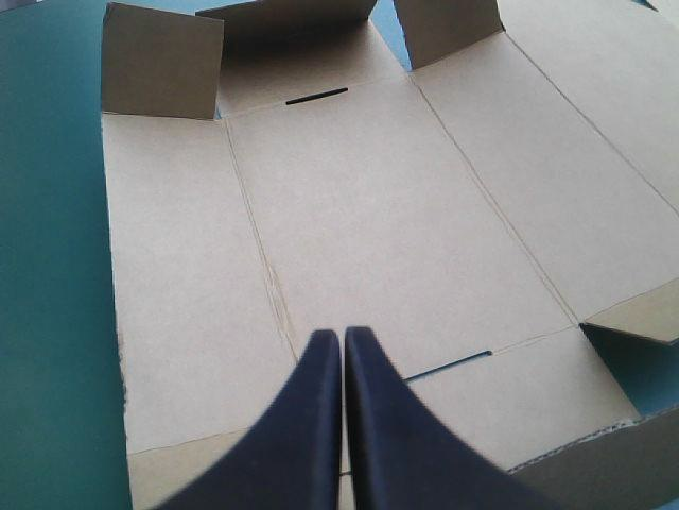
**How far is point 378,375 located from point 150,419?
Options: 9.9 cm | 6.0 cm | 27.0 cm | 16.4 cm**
27.0 cm

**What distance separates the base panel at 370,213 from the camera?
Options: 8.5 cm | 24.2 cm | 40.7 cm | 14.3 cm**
40.7 cm

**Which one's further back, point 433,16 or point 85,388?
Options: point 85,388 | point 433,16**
point 433,16

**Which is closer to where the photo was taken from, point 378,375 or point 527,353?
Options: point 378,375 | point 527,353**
point 378,375

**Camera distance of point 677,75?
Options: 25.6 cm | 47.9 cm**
47.9 cm

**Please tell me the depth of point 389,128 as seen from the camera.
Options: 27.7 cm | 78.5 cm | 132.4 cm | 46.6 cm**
46.6 cm

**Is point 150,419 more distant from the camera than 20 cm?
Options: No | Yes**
Yes

